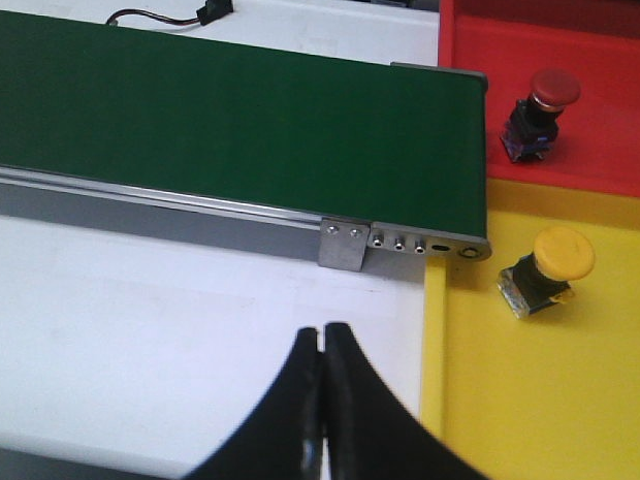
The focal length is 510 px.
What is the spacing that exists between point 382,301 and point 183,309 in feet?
0.488

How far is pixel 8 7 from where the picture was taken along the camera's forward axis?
0.525 meters

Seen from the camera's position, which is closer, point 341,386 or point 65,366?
point 341,386

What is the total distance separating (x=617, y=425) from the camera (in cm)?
34.7

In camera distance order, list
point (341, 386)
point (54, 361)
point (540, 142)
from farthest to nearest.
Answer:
point (540, 142)
point (54, 361)
point (341, 386)

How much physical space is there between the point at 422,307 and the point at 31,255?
302mm

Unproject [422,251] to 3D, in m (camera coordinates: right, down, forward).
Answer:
(0.070, 0.008, 0.347)

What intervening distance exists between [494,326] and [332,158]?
0.172m

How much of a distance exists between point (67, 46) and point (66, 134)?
0.090 metres

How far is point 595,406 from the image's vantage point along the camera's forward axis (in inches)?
13.87

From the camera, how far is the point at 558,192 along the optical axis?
408 millimetres

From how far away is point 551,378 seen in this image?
36.1 cm

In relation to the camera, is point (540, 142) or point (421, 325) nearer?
point (421, 325)

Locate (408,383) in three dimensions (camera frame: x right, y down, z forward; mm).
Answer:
(61, 100, 358)

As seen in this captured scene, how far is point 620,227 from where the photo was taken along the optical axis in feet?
1.383

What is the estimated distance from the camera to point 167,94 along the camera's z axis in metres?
0.383

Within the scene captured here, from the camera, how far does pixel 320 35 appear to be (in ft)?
1.723

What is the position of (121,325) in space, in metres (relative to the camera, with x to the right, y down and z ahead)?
(-0.143, 0.062, 0.370)

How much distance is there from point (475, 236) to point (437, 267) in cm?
4.5

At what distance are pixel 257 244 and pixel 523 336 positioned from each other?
21.2 centimetres

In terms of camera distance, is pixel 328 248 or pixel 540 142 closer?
pixel 328 248

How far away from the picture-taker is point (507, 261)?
15.98 inches

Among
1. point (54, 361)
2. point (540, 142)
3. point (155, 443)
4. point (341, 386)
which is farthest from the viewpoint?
point (540, 142)
